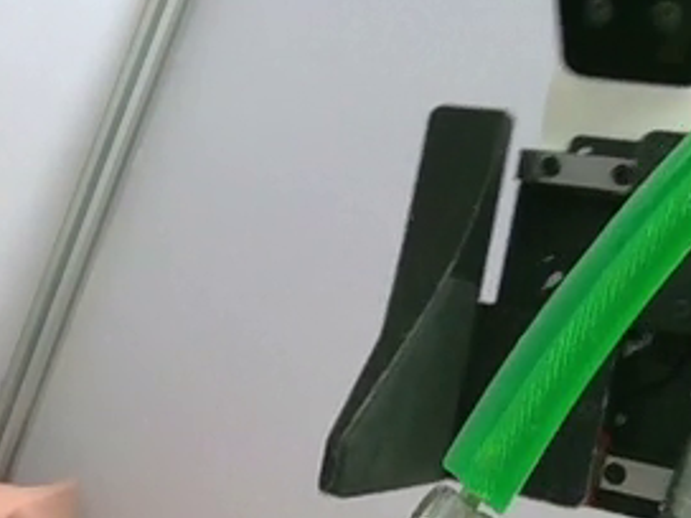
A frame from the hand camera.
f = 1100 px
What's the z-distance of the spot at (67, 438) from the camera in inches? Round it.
42 inches
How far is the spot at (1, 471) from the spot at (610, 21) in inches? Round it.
36 inches
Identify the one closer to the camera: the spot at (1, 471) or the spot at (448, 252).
The spot at (448, 252)
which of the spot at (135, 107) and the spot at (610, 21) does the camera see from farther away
The spot at (135, 107)
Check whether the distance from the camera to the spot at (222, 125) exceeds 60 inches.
No
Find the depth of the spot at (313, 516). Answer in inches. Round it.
38 inches
